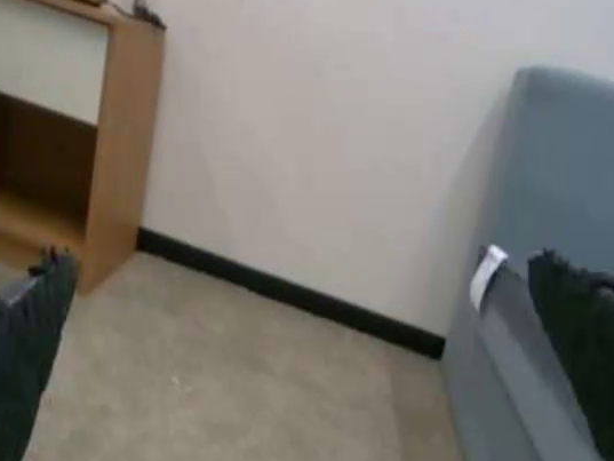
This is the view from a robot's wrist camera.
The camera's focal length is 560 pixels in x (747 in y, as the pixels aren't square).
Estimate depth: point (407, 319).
1448 mm

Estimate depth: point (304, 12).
1371 mm

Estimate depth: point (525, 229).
1240 mm

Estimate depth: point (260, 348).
1204 mm

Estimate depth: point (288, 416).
1013 mm

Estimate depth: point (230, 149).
1424 mm

